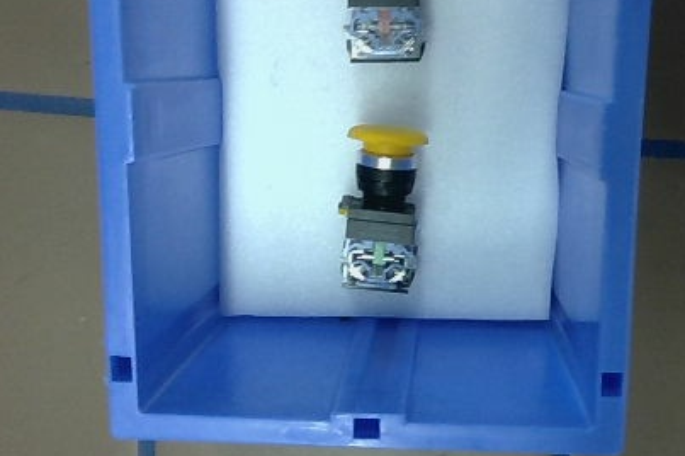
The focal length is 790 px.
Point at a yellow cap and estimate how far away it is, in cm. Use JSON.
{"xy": [383, 138], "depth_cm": 39.4}
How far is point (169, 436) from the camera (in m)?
0.335
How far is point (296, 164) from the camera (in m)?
0.412
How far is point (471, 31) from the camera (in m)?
0.401
